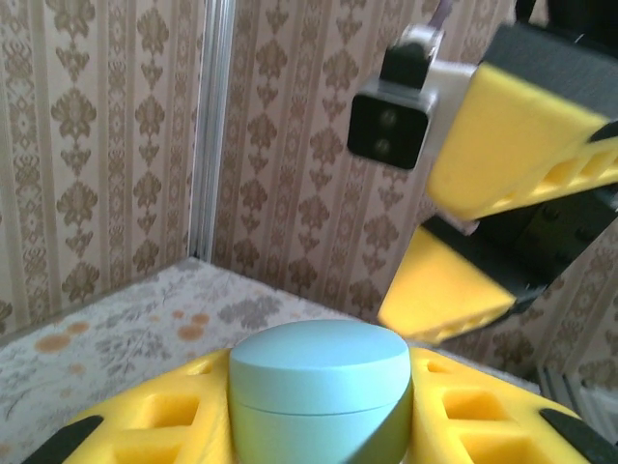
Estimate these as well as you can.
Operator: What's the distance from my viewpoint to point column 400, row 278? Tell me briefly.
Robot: Around 172 mm.
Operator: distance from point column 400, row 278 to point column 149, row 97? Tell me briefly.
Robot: About 629 mm apart.
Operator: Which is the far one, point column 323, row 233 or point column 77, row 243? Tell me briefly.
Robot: point column 323, row 233
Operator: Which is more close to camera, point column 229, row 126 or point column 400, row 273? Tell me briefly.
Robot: point column 400, row 273
